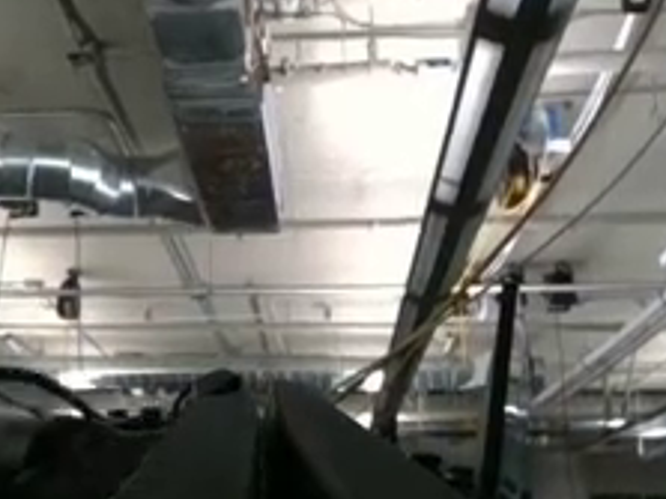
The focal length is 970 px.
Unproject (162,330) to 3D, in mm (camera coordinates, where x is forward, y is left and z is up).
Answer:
(5378, 967, -454)

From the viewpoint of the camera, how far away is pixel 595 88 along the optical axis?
11.547 ft

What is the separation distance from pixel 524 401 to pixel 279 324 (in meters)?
1.350

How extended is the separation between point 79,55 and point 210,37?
79.0 cm

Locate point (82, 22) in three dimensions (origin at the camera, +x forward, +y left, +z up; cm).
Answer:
(315.9, 84.3, 76.2)

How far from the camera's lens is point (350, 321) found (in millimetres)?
5452

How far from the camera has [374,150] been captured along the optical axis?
389.3 cm

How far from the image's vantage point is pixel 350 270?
16.514ft

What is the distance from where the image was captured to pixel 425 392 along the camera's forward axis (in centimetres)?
505.4

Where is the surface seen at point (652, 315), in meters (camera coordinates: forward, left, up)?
(5.057, -1.536, -0.324)

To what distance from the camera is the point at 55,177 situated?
3.462 metres

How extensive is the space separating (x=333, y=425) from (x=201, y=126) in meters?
3.121

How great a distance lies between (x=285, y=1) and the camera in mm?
3038

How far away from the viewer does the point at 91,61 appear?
3.340 metres

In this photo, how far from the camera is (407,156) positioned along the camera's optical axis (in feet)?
12.968
